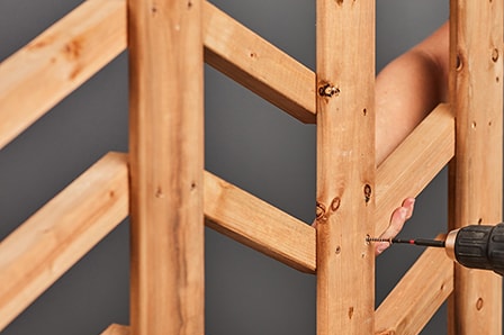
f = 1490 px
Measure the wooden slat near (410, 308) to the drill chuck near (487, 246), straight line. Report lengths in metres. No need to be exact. 0.2 metres
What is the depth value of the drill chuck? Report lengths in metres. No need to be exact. 1.4 metres
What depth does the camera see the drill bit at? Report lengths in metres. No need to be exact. 1.4 metres
